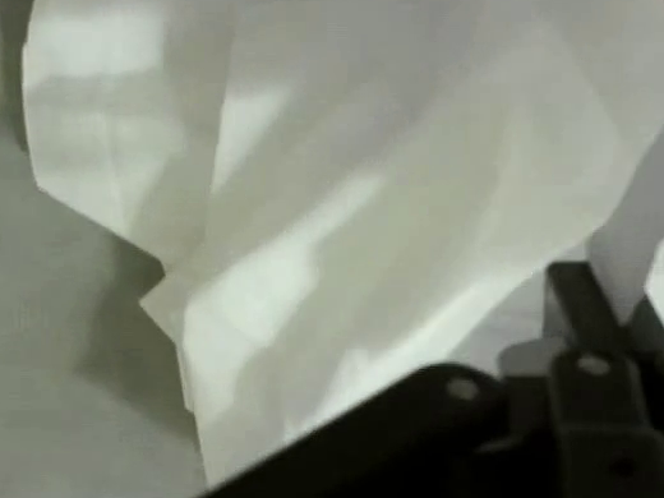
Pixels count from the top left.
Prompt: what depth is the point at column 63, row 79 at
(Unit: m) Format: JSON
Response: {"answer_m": 0.255}

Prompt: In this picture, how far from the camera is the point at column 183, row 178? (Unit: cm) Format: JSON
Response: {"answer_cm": 27.0}

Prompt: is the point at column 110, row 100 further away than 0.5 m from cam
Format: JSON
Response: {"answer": false}

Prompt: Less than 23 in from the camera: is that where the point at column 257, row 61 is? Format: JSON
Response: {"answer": true}

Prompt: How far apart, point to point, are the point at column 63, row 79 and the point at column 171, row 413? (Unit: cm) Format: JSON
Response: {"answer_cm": 13.5}

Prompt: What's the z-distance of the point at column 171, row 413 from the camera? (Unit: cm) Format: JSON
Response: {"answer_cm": 34.1}

